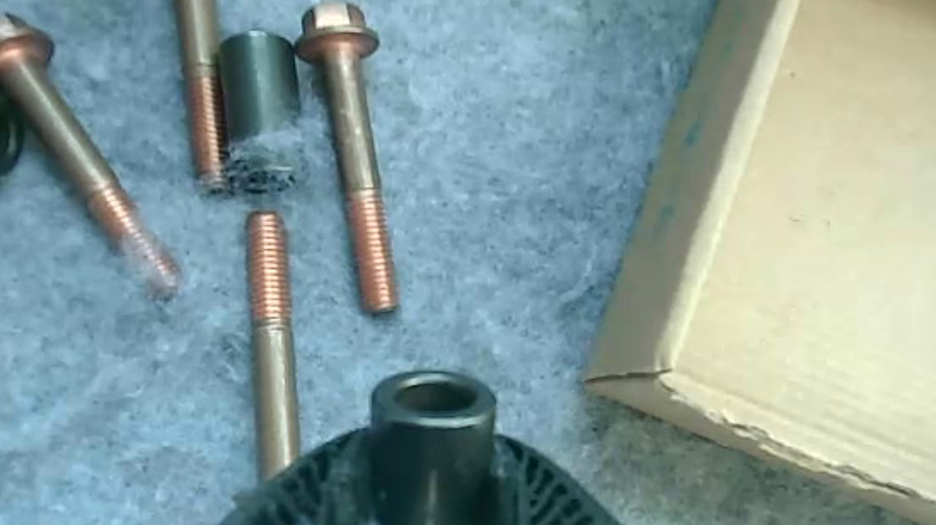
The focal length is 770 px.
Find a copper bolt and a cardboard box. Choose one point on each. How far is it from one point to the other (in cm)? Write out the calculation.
Copper bolt: at (336, 38), depth ≈ 18.5 cm
Cardboard box: at (802, 305), depth ≈ 20.3 cm
Difference across the image ≈ 13.6 cm
Depth difference = 20.3 - 18.5 = 1.8 cm
Total distance = sqrt(difference across the image^2 + depth difference^2) = sqrt(13.6^2 + 1.8^2) = 13.7 cm
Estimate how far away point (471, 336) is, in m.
0.19
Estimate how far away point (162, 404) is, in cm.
18.0
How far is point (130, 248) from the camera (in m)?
0.18
